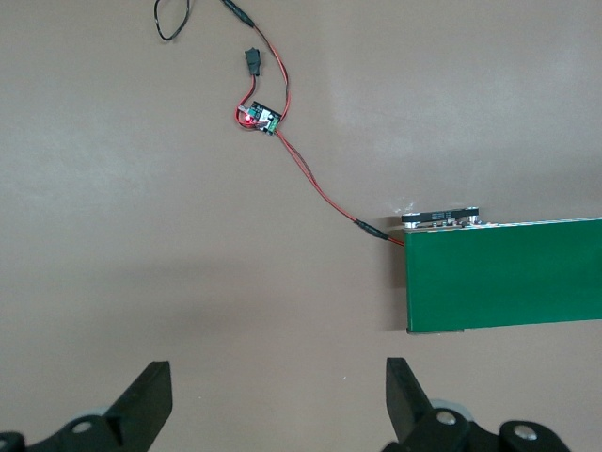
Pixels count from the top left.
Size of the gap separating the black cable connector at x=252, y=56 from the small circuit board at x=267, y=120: 0.04 m
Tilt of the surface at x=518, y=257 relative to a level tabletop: 1 deg
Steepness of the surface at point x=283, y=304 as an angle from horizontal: 0 deg
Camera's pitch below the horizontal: 84 deg
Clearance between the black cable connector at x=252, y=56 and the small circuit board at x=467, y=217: 0.30 m
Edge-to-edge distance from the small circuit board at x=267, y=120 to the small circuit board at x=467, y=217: 0.23 m
